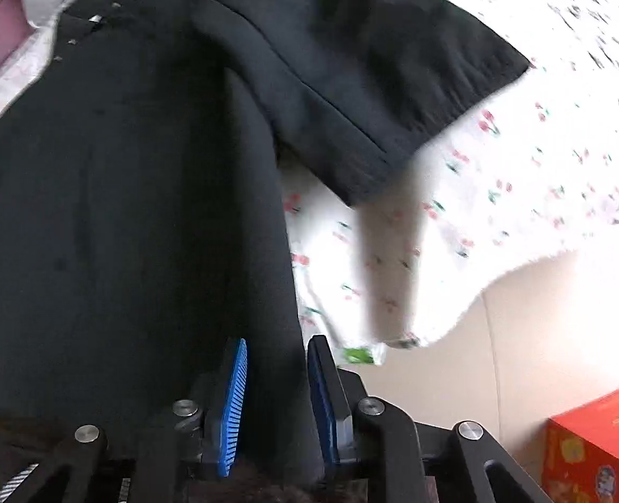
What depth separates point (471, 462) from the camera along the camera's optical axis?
0.183 feet

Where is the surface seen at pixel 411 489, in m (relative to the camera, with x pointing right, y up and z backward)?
(0.021, -0.045, -0.049)

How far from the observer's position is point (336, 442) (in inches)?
2.66

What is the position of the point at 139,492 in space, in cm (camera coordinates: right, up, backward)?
(-3.1, -4.6, -4.4)

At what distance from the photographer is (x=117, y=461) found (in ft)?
0.180

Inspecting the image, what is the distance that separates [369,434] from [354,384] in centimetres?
2.0

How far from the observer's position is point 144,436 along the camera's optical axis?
0.061m

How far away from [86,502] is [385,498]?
5.9 centimetres

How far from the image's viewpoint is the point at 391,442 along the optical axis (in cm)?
6.4

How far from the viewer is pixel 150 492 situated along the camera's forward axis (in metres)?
0.045

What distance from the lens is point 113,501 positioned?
1.95 inches

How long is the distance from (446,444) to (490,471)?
0.051 feet

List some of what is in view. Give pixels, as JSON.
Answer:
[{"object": "bed", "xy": [515, 143]}, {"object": "red box", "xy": [616, 447]}]

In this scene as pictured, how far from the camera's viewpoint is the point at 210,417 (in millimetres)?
71

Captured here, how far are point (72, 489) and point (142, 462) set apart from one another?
0.018m
